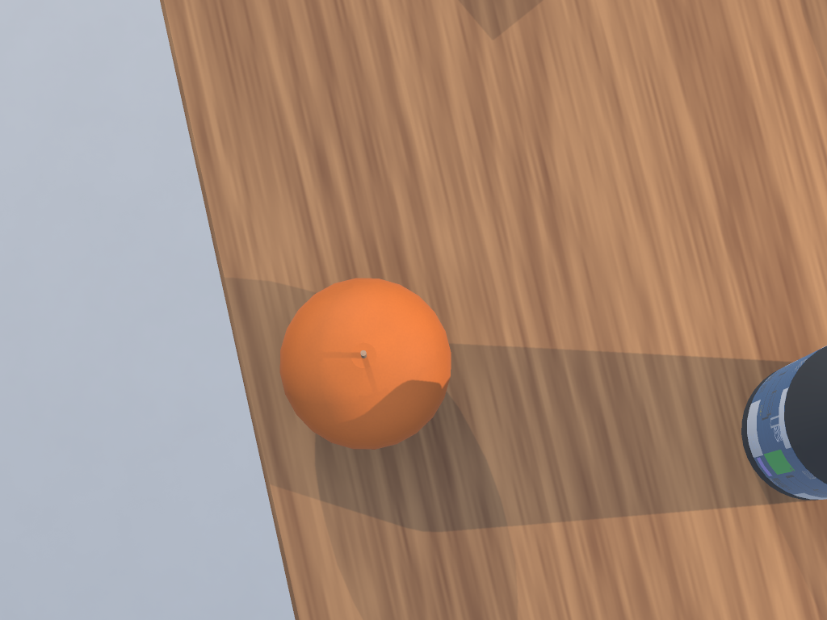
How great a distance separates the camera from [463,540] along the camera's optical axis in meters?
0.88

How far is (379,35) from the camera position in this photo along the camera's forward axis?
906 millimetres

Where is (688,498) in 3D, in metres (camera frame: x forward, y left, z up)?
(0.878, -0.129, -0.088)

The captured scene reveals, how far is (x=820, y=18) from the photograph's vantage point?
0.91 metres

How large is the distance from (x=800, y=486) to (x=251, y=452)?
41.27 inches

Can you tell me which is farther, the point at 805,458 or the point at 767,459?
the point at 767,459

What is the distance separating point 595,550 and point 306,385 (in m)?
0.16

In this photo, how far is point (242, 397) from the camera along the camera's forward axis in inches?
71.85

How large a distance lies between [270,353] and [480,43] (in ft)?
0.59

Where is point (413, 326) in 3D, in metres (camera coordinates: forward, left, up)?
(0.823, 0.000, -0.007)

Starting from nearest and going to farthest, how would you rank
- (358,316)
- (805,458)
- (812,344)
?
(805,458) < (358,316) < (812,344)

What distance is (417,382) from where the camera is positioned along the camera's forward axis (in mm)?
820

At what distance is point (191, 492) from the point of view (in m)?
1.81

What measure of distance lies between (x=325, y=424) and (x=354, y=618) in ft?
0.34

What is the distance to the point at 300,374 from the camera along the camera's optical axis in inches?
32.46

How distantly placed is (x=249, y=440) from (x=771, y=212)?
99.6 cm

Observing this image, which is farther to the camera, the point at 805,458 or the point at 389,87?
the point at 389,87

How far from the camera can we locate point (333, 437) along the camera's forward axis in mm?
834

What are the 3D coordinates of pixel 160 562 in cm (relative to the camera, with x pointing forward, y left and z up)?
(180.4, 24.3, -24.3)

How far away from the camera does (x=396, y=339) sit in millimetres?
818

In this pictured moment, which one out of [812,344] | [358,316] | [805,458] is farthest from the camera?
[812,344]

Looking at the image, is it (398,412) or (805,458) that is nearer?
(805,458)

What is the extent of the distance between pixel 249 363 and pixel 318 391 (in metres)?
0.08
